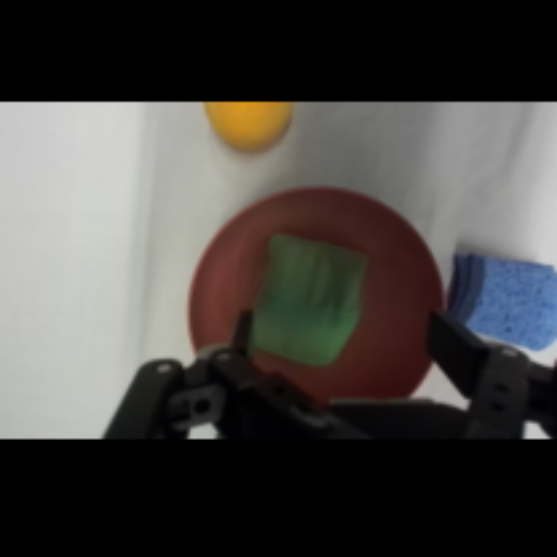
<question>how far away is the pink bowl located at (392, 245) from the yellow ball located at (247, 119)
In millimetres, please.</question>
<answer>132 mm</answer>
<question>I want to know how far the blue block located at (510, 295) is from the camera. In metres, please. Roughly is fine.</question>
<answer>0.23 m</answer>
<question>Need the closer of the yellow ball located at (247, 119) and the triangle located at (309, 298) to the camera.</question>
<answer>The yellow ball</answer>
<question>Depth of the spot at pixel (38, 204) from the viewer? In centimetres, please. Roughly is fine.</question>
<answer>28 cm</answer>
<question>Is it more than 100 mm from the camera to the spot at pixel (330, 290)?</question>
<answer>Yes</answer>
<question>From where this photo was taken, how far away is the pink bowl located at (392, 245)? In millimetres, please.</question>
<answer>233 mm</answer>
